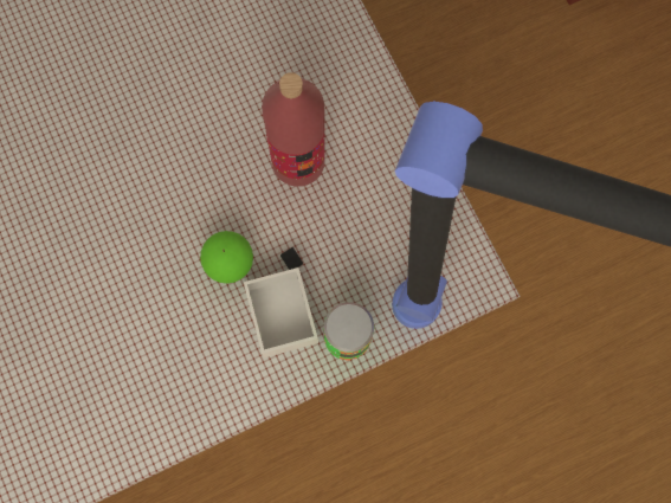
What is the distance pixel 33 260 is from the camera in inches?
57.20

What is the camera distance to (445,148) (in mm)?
759

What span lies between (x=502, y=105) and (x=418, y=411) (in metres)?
0.78

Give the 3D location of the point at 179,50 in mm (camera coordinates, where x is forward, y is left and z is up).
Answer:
(1540, 266, 342)

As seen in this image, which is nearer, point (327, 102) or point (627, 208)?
point (627, 208)

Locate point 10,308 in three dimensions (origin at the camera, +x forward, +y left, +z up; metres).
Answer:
(1.435, 0.517, -0.090)

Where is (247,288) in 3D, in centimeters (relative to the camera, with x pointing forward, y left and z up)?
(139.0, 13.5, -5.6)

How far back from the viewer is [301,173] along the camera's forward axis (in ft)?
4.66

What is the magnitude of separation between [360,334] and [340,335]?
0.03 m

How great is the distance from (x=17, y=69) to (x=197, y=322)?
0.54 meters

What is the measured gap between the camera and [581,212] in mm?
799

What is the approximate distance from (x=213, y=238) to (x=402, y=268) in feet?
1.00

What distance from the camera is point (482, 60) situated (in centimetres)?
225.9

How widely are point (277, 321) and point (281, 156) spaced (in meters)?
0.26

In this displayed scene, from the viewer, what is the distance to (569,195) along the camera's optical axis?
789 mm

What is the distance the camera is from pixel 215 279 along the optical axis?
1403mm

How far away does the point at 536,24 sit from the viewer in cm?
228.3

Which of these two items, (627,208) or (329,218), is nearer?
(627,208)

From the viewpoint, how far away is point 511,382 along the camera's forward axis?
6.803ft

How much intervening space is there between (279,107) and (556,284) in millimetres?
1113
